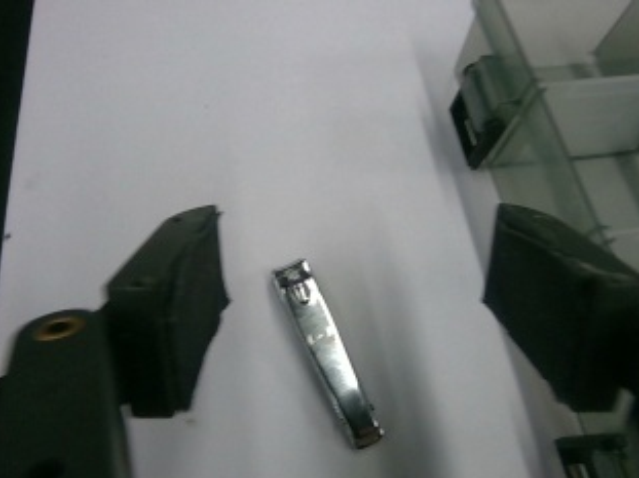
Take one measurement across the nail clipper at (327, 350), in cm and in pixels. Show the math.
Real size ≈ 5.6 cm
Edge pixels: (286, 264), (372, 444)
Size in pixels = √((372 − 286)² + (444 − 264)²) = 199 px
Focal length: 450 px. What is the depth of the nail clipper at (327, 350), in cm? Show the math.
Distance = focal length × real size ÷ size in pixels = 450 × 5.6 ÷ 199 = 12.7 cm
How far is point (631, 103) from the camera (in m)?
0.14
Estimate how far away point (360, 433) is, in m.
0.12
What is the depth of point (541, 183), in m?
0.13
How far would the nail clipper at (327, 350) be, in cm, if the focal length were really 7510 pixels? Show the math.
Distance = focal length × real size ÷ size in pixels = 7510 × 5.6 ÷ 199 = 211.3 cm
